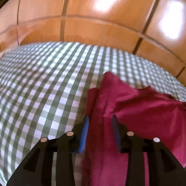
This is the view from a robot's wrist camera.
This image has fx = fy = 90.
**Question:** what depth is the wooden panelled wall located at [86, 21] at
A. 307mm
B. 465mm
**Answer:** A

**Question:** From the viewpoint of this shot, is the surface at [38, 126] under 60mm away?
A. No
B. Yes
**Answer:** A

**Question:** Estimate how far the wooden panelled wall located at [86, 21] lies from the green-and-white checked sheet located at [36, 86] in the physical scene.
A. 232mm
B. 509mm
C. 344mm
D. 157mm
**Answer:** C

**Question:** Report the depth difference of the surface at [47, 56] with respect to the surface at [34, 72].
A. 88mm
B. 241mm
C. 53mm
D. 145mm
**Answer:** C

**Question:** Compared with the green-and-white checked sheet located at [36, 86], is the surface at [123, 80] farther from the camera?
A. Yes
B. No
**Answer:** A

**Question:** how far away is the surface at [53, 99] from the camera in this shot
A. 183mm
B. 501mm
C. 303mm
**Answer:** A

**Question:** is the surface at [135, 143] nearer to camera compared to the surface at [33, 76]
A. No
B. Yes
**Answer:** B

